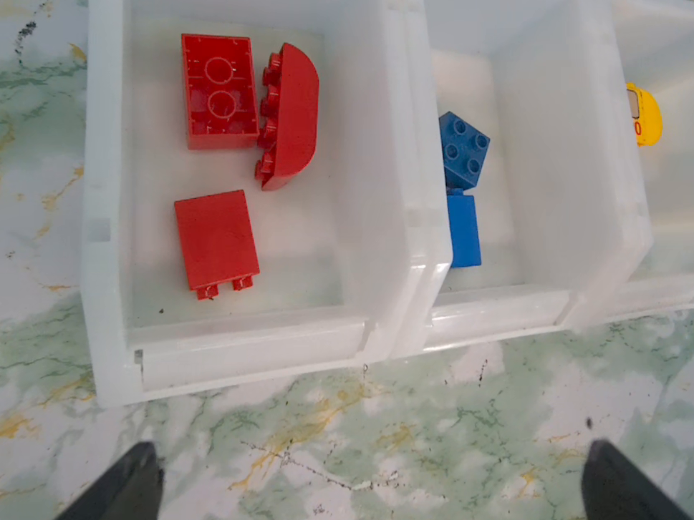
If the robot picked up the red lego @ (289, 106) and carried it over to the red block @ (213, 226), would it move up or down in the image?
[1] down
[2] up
[1]
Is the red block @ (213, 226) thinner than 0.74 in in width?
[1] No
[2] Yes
[1]
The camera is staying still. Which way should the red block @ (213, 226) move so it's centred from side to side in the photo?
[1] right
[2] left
[1]
